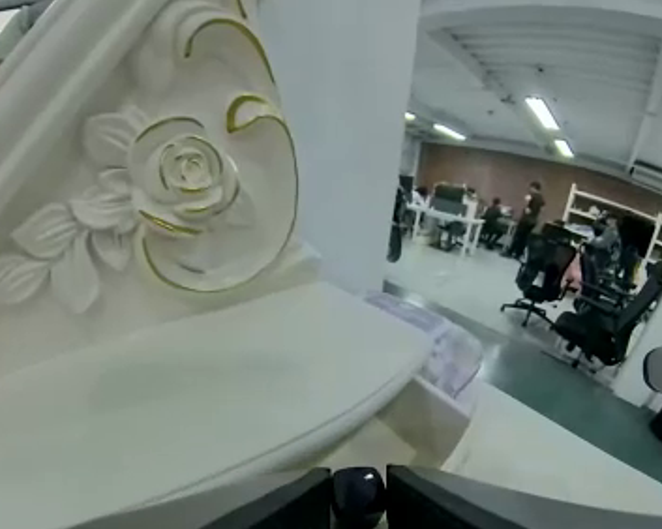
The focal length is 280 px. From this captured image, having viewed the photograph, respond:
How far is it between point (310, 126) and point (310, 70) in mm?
52

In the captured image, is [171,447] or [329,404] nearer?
[171,447]

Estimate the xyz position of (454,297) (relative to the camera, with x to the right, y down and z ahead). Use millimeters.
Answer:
(1377, 335, 2968)

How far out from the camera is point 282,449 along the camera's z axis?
10.2 centimetres

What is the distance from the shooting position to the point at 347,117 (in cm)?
28.9

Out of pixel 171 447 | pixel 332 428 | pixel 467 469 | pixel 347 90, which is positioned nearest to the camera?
pixel 171 447

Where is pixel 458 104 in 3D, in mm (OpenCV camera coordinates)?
(1923, -2619, 4098)

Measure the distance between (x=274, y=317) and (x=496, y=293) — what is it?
12.080ft

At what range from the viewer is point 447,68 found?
321.5cm

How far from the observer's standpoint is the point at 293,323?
19.9 cm

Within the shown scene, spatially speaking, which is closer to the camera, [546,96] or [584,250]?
[584,250]

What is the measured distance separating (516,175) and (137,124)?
5.49 metres

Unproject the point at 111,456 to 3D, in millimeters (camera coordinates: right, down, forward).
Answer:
(-94, 73, 86)

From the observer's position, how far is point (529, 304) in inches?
107.04

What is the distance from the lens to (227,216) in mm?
191

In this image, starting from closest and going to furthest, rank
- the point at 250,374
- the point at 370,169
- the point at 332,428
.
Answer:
the point at 332,428
the point at 250,374
the point at 370,169

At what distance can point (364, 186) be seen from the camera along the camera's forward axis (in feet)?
1.10

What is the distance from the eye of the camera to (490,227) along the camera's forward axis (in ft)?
14.89

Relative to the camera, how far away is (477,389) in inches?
10.44

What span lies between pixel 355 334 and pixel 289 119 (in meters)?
0.19

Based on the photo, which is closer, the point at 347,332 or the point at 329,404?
the point at 329,404

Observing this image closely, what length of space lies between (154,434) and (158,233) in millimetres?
114

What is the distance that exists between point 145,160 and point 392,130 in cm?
28.3
